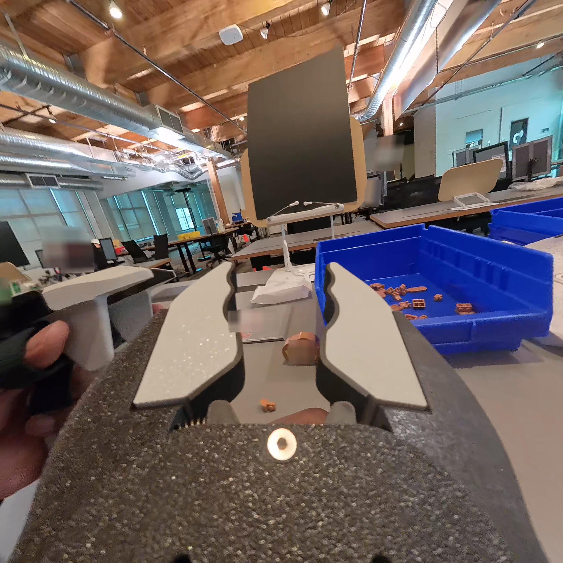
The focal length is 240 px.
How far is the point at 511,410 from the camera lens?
0.191 metres

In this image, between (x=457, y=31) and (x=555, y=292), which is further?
(x=457, y=31)

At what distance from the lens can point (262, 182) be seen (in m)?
0.681

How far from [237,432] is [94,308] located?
141 millimetres

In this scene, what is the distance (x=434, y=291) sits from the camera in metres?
0.404

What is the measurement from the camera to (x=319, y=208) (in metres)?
0.618

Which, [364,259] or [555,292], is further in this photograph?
[364,259]

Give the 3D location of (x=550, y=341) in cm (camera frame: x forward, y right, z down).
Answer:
(23.9, 27.2, 6.0)

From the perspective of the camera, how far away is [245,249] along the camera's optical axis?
2.261 m

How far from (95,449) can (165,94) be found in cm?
573.1

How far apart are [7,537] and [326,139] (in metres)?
0.779

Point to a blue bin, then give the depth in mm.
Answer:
(487,329), 228 mm

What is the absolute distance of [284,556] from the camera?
37 millimetres

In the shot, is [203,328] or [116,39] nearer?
[203,328]

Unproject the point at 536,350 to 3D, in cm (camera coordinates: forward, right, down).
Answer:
(24.2, 26.2, 7.1)

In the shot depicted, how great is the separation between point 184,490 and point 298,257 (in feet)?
6.731

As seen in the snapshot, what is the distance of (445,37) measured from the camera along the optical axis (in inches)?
129.30

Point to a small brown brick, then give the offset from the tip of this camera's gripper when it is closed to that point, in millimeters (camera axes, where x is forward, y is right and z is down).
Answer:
[268,405], offset (94, -13, 134)

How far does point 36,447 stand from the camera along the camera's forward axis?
16.5 cm
